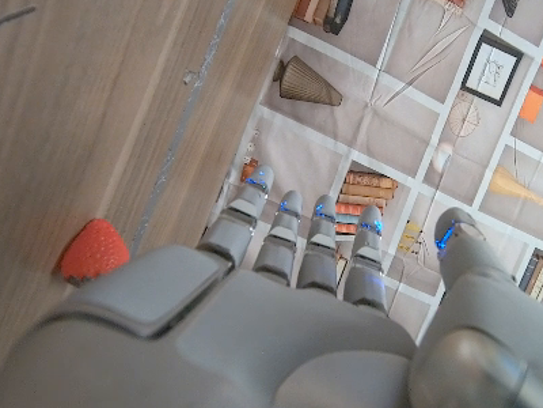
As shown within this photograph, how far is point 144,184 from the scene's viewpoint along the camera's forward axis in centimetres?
32.8

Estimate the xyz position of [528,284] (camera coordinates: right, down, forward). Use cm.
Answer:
(58.3, 16.9, 57.3)

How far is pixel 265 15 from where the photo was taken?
459 millimetres

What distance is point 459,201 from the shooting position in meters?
0.573

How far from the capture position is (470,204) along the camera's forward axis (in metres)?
0.571

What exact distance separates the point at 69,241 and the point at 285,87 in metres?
0.445

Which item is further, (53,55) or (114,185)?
(114,185)

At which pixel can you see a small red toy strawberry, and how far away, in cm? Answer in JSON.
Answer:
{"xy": [95, 249], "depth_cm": 25.3}

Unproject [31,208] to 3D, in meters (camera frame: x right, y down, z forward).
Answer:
(-0.136, 0.004, 0.212)

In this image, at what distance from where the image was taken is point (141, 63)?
0.250m

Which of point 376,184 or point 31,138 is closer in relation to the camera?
point 31,138

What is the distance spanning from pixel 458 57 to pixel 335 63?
246mm

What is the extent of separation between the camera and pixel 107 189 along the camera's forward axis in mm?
274

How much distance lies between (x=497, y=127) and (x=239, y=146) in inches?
20.79

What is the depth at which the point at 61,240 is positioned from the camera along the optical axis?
0.247m

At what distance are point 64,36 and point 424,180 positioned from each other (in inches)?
22.66

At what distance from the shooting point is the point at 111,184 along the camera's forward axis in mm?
278

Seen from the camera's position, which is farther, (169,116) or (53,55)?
(169,116)
